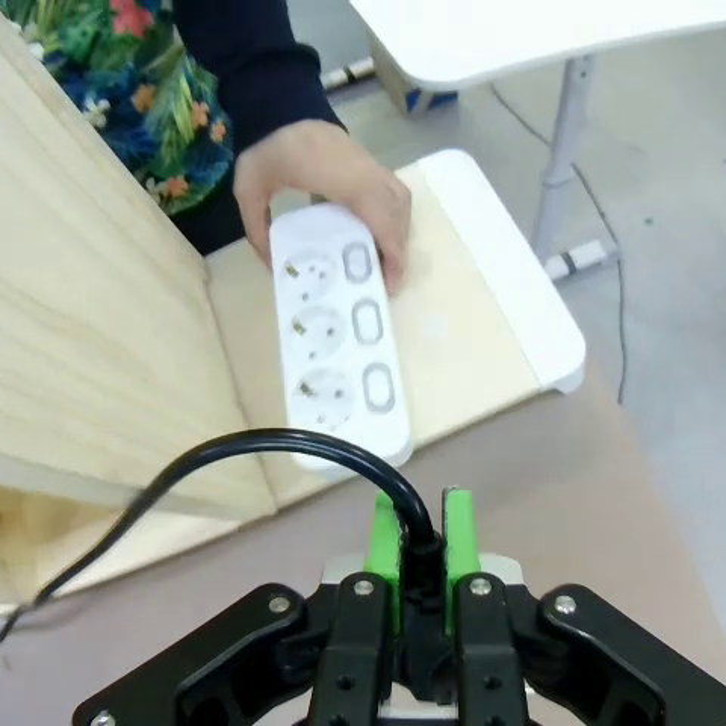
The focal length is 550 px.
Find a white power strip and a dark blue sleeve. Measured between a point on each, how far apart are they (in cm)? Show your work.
White power strip: at (341, 362), depth: about 33.5 cm
Dark blue sleeve: at (269, 86), depth: about 34.6 cm
Difference in the image plane: about 20.6 cm
Depth difference = 34.6 - 33.5 = 1.1 cm
Straight-line distance = sqrt(difference in the image plane^2 + depth difference^2) = sqrt(20.6^2 + 1.1^2) = 20.6 cm
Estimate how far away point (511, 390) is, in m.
0.34
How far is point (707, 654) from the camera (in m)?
0.32
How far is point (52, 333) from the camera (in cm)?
15.9
